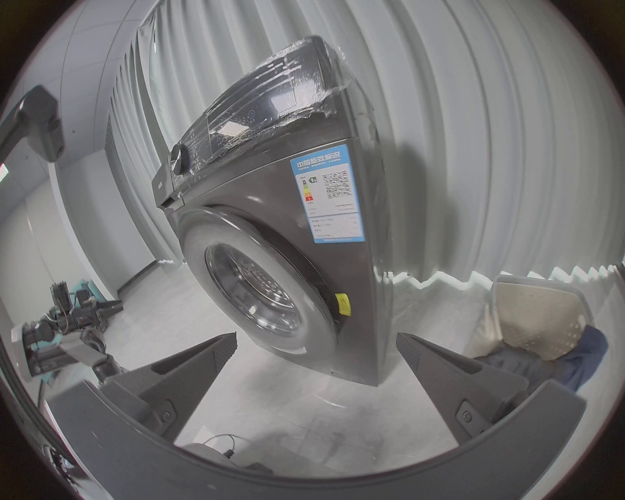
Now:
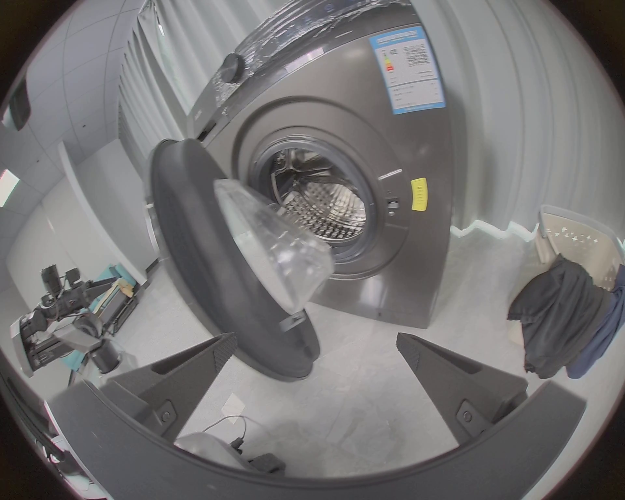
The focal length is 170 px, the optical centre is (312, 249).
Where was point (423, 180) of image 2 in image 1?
[344, 295]
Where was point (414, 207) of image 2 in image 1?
[341, 312]
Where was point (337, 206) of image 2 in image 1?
hidden
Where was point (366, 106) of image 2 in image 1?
[289, 229]
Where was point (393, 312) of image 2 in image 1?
[345, 372]
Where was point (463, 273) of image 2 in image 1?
[419, 328]
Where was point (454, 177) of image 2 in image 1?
[375, 295]
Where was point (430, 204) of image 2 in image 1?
[354, 311]
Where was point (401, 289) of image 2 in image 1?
[344, 359]
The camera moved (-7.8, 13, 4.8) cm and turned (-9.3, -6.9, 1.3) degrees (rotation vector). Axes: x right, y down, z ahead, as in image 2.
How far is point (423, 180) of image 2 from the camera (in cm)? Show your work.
Same point in image 1: (344, 295)
Lens distortion: too large to triangulate
Depth ≈ 21.2 cm
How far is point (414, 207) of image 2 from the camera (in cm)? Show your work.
Same point in image 1: (341, 312)
Lens distortion: too large to triangulate
Depth ≈ 24.8 cm
